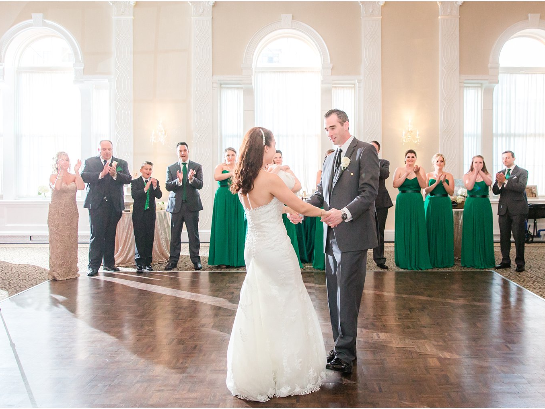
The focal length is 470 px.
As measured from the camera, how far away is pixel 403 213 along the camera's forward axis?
21.8 feet

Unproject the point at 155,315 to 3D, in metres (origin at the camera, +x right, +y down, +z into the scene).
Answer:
(-1.10, 1.04, 4.46)

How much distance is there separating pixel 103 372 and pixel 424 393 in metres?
2.03

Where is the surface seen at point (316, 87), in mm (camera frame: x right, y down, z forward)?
(971, -2583, 10400)

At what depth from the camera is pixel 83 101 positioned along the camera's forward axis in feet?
33.9

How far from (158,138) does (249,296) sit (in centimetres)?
775

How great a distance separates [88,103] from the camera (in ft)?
33.9

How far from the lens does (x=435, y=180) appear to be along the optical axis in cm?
683

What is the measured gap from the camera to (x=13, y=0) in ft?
33.5

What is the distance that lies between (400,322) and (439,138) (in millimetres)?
6658

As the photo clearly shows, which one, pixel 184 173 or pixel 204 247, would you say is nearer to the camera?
pixel 184 173

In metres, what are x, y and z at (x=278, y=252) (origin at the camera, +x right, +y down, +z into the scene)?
(0.03, 0.29, 2.85)

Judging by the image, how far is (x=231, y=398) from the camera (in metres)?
2.70

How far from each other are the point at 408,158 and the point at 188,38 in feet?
19.1

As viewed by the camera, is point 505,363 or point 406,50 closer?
point 505,363

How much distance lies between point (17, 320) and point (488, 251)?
591 cm

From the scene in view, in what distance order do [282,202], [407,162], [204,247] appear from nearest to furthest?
[282,202]
[407,162]
[204,247]

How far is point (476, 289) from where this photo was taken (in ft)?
17.6

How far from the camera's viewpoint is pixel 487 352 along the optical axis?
11.1 feet

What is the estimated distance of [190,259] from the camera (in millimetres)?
7285

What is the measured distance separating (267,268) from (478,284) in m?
3.79

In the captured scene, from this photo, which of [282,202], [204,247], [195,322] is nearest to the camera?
[282,202]
